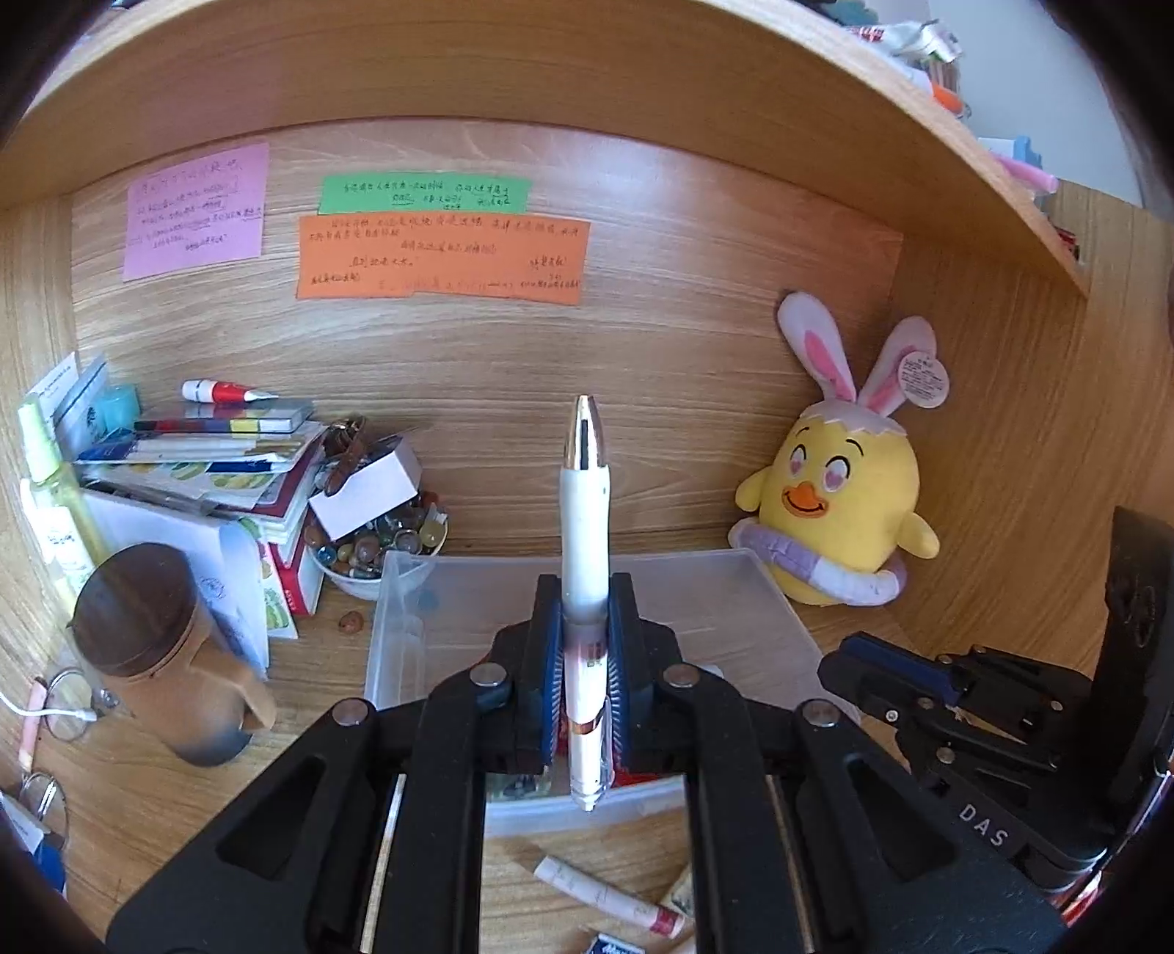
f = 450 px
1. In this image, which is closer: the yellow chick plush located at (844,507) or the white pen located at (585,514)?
the white pen
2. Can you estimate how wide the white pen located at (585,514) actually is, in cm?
1.1 cm
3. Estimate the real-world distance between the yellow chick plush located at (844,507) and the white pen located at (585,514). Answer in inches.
11.5 in
